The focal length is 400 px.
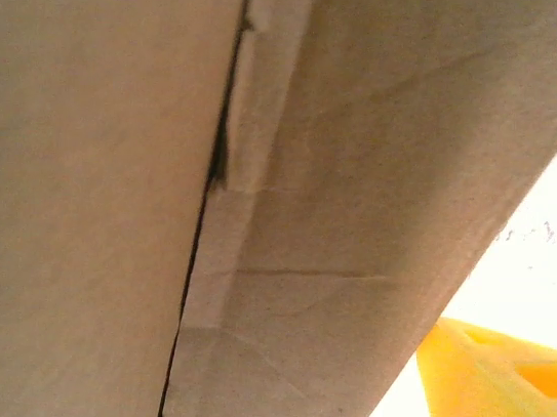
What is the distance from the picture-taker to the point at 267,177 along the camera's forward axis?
7.0 cm

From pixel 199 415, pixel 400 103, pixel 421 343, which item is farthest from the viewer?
pixel 199 415

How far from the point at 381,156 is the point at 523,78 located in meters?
0.022

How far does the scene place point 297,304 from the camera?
8.5 cm

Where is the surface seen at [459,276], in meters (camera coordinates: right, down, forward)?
(0.034, 0.013, 0.076)

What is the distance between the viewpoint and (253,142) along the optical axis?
66mm

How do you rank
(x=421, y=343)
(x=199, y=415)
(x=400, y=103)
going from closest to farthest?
(x=400, y=103) → (x=421, y=343) → (x=199, y=415)

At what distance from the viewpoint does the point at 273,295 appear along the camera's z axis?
0.085m

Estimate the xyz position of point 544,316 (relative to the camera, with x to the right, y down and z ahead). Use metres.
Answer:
(0.135, 0.055, 0.205)

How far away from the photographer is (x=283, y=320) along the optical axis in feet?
0.289

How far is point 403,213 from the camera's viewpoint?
7.0 centimetres

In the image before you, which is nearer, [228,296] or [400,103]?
[400,103]

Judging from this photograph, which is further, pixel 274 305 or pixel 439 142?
pixel 274 305

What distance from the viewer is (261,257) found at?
0.260ft

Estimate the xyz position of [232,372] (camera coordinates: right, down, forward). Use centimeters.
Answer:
(-1.2, 4.2, 10.1)

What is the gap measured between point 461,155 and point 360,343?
0.153ft

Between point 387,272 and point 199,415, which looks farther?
point 199,415

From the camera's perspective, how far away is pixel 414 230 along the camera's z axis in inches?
2.82

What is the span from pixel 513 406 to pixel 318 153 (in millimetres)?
48

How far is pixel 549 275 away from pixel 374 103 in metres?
0.201

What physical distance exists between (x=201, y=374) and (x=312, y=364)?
0.030 metres

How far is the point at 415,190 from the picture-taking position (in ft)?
0.222

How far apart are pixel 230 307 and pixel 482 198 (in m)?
0.055
